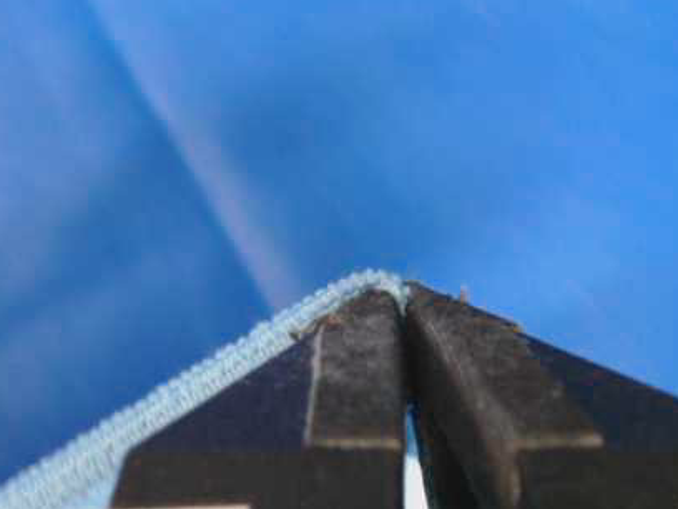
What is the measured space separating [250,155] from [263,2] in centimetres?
3.9

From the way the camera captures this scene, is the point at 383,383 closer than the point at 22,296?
Yes

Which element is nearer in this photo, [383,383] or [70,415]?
[383,383]

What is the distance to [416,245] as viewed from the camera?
26.0 cm

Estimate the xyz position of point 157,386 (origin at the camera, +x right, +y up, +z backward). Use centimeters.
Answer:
(-4.1, -3.0, -24.5)

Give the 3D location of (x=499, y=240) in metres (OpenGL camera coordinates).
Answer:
(0.039, 0.003, -0.263)

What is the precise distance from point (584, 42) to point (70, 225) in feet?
0.444

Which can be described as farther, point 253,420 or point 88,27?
point 88,27

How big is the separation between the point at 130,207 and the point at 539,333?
10.2 centimetres

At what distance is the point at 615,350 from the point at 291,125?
95mm

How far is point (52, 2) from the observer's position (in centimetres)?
25.7

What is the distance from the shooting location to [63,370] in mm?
243

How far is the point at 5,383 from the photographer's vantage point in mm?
240

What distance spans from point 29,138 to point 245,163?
5.0cm

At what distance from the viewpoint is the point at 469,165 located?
26.5 cm

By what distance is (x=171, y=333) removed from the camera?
24.8 centimetres

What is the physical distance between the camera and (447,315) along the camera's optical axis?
0.434ft

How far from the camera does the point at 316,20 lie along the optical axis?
26.6 centimetres

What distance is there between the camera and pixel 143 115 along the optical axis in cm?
25.5

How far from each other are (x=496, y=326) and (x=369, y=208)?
0.442 feet

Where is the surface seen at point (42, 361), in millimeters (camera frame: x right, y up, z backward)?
(-67, -24, -242)
